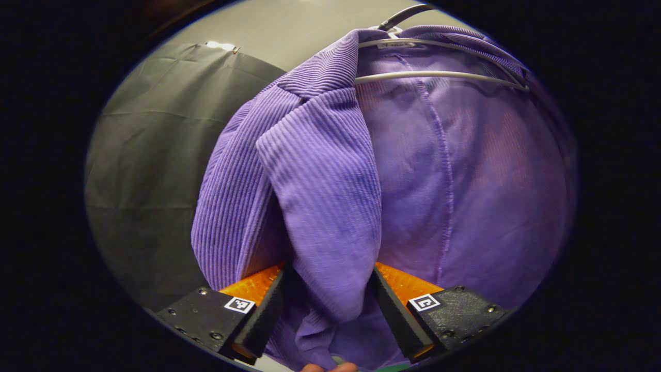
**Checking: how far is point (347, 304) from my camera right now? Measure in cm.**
Around 8.8 cm.

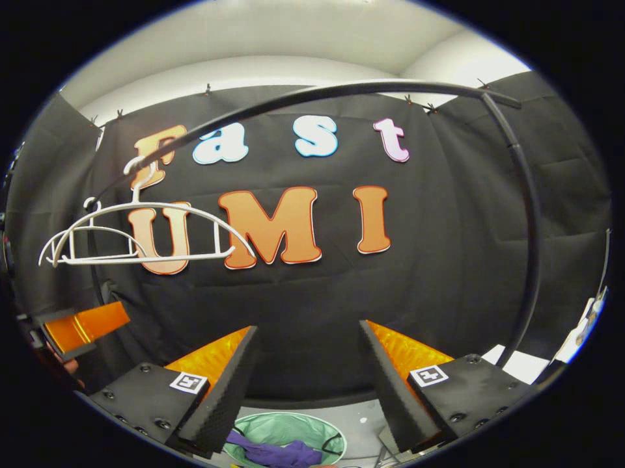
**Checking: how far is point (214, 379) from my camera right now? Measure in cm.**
Around 7.0 cm.

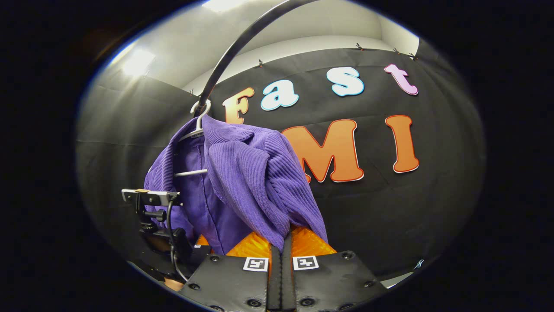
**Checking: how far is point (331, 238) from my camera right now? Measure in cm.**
Around 57.3 cm.

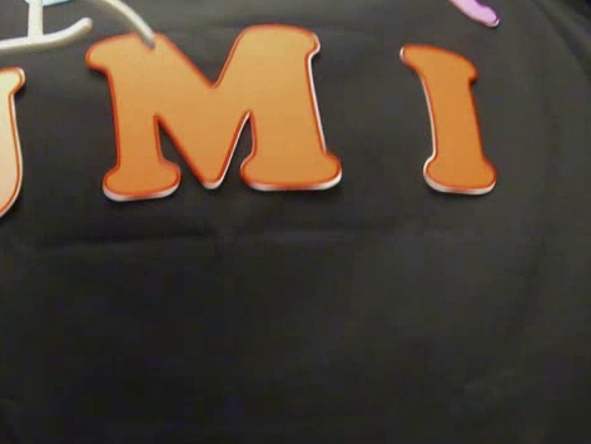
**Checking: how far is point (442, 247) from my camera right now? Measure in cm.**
Around 71.8 cm.

